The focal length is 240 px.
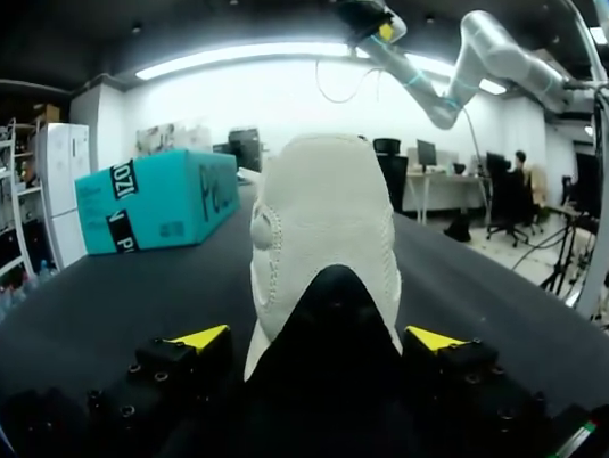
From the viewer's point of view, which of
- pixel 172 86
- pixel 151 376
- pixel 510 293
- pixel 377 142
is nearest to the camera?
pixel 151 376

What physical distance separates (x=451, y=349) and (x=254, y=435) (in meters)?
0.092

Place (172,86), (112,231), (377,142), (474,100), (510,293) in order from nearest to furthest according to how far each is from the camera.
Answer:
(510,293) < (112,231) < (377,142) < (172,86) < (474,100)

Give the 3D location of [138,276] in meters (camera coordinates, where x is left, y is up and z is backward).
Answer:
(0.220, -0.059, -0.257)

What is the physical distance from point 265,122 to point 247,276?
315.8 cm

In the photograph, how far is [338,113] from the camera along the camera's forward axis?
120.34 inches

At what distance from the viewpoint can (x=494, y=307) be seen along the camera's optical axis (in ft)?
0.489

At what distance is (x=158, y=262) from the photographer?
30.0 centimetres

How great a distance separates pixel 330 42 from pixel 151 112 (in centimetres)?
270.2

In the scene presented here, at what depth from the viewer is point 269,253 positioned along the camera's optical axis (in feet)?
0.320

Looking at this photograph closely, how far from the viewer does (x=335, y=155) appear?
0.094m

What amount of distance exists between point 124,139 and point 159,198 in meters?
3.872

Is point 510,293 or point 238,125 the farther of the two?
point 238,125

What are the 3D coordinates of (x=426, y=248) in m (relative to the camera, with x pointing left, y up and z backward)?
(-0.164, -0.026, -0.295)

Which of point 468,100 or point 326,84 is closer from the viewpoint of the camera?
point 468,100

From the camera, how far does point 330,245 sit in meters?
0.091

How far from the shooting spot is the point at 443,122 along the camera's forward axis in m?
0.715

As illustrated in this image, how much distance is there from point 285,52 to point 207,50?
1.025 meters

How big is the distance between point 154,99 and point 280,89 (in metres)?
1.962

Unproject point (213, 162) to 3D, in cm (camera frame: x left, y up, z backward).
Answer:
(19.2, 14.1, -46.9)

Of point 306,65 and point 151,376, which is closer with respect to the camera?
point 151,376

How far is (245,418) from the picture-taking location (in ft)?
0.275

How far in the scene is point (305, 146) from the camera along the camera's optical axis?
9.4 cm
